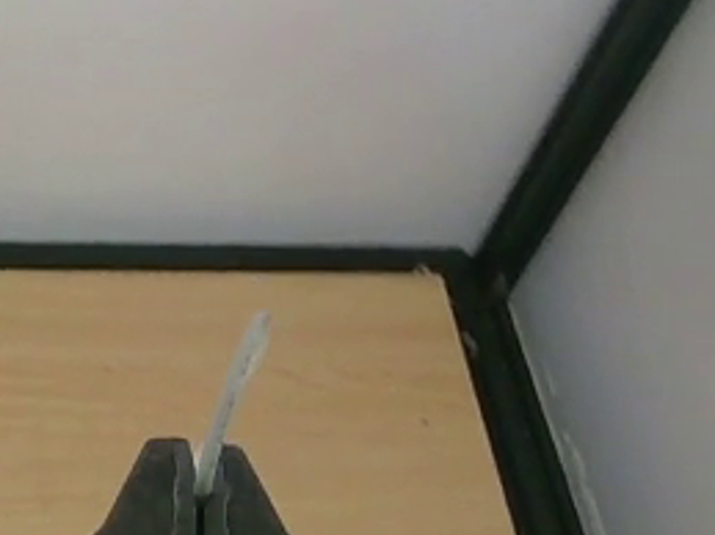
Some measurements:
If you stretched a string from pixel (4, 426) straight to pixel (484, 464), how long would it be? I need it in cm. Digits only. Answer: 28.6
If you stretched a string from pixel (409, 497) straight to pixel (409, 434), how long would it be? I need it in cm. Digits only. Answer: 4.3
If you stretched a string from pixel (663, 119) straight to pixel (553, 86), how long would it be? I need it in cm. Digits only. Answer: 7.7
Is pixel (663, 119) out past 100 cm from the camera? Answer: No
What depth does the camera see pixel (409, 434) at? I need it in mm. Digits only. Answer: 659
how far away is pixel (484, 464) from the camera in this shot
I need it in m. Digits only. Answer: 0.659
